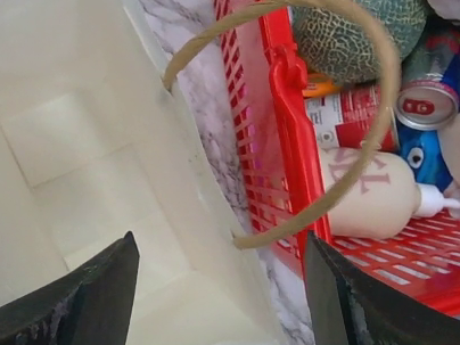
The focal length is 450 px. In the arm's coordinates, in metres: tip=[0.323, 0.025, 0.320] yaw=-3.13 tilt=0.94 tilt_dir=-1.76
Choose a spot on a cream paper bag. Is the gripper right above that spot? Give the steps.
Cream paper bag: at (27, 120)
Spot straight below the gripper: (152, 225)
Error right in the picture ≈ -0.116 m
Error up in the picture ≈ 0.102 m
Picture right, in the arm's axes = (cos(yaw), sin(yaw)) = (cos(-3.13), sin(-3.13)) = (-1.000, -0.012)
Picture up, in the arm's axes = (-sin(yaw), cos(yaw)) = (0.012, -1.000)
Move = error right * picture right + error up * picture up = -0.116 * (-1.000, -0.012) + 0.102 * (0.012, -1.000) = (0.117, -0.101) m
Goal = tip + move = (0.323, 0.025) + (0.117, -0.101) = (0.440, -0.076) m
Distance to move = sqrt(0.117^2 + (-0.101)^2) = 0.155 m
Lined up (within 0.02 m)? 0.155 >= 0.02, so no
